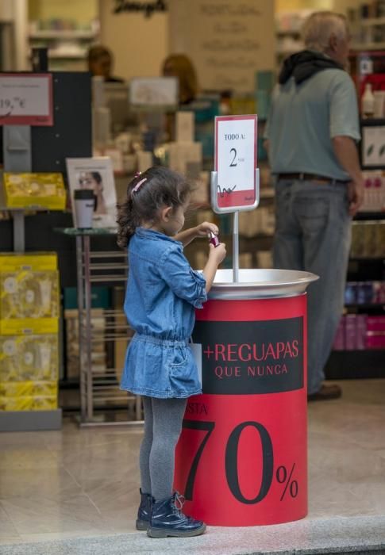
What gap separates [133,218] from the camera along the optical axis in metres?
5.90

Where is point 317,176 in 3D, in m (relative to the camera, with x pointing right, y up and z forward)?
(0.63, 0.51, 9.04)

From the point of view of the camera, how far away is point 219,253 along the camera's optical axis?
589 centimetres

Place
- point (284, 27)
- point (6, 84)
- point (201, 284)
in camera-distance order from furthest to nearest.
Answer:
point (284, 27), point (6, 84), point (201, 284)

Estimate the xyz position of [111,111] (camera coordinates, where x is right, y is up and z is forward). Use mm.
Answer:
(-631, 1297, 14077)

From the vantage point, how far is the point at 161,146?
12007 millimetres

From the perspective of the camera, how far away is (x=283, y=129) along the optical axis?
366 inches

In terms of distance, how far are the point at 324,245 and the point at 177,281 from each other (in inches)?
137

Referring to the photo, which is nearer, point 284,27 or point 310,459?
point 310,459

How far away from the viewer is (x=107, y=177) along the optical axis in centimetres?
895

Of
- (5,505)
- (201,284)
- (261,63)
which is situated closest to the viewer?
(201,284)

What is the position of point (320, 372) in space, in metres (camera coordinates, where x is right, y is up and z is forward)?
(0.66, -0.49, 9.37)

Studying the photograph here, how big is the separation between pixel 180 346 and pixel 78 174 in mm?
3275

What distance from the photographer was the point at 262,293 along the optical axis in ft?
19.3

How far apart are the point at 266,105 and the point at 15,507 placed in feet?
20.5

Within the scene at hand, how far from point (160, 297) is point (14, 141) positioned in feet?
11.1

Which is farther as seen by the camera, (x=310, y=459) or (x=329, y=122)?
(x=329, y=122)

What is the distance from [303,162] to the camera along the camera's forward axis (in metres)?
9.09

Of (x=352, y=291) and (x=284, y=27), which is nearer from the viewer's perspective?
(x=352, y=291)

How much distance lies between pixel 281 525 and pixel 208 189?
5607 millimetres

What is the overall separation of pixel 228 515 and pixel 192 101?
8.43m

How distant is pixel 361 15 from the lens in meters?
21.1

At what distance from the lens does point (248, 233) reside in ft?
37.2
